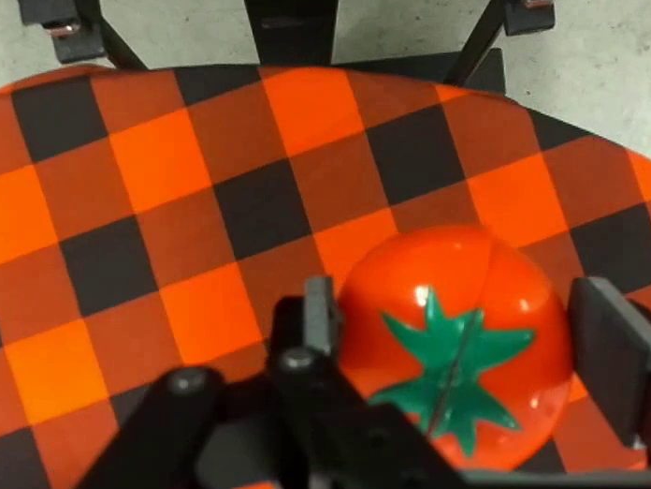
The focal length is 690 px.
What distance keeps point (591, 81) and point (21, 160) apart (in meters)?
0.907

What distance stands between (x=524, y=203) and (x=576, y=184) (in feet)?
0.095

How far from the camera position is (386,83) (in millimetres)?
354

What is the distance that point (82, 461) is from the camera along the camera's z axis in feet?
1.150

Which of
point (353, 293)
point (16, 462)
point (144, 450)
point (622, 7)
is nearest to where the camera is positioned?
point (144, 450)

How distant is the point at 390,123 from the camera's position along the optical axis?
355 millimetres

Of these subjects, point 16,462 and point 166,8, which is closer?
point 16,462

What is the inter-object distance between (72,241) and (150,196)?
0.150 ft

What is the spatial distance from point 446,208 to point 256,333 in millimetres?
118

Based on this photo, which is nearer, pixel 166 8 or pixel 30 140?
pixel 30 140

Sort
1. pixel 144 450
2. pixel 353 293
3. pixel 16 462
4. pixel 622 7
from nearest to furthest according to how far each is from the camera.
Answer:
pixel 144 450, pixel 353 293, pixel 16 462, pixel 622 7

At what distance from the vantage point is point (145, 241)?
1.155 feet

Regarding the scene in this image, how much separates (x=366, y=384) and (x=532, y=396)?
37 millimetres

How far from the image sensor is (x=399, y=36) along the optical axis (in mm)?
1071

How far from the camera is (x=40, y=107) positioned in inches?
13.80

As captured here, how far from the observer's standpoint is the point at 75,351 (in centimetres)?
35.1

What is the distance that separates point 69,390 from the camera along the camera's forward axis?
35.1 centimetres

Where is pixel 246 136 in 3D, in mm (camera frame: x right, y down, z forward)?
(-41, -56, 353)

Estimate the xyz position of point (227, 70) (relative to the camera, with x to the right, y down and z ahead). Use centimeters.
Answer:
(-5.0, -8.9, 35.2)

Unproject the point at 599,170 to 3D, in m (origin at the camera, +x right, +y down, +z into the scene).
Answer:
(0.142, -0.038, 0.356)

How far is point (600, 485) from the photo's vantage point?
9.7cm

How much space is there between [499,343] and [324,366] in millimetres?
49

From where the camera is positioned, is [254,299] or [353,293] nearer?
[353,293]
